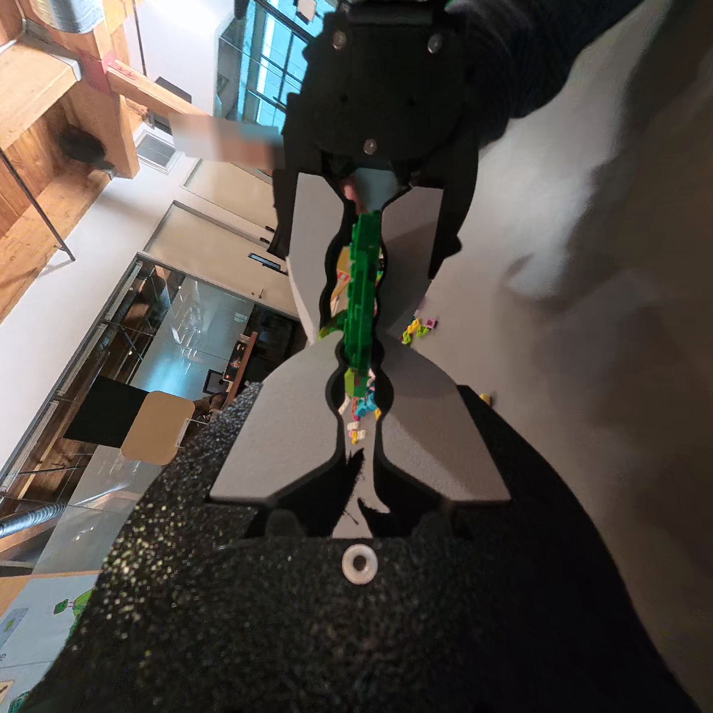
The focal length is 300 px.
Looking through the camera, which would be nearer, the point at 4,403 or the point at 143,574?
the point at 143,574

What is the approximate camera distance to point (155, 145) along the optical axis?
165.71 inches

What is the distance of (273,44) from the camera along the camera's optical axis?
4874mm

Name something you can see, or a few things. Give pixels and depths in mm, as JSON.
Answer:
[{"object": "grey table", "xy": [540, 347], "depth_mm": 162}]

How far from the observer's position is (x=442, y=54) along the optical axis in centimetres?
11.9

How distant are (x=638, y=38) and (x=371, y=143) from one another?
18.9cm

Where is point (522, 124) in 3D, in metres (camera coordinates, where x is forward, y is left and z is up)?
(0.252, -0.140, 0.196)

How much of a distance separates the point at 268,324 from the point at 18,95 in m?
2.94

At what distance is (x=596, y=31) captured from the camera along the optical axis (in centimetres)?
16.0

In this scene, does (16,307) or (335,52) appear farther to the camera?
(16,307)

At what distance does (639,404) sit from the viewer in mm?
115

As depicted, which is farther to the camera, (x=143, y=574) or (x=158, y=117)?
(x=158, y=117)

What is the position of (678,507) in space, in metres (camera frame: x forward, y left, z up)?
(0.097, -0.104, -0.049)

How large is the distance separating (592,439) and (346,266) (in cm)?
49.2

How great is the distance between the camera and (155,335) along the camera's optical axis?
3.67 metres

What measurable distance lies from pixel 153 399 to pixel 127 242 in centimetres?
328.8

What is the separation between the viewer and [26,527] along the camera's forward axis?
2.97 metres

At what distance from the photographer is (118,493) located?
3119 millimetres
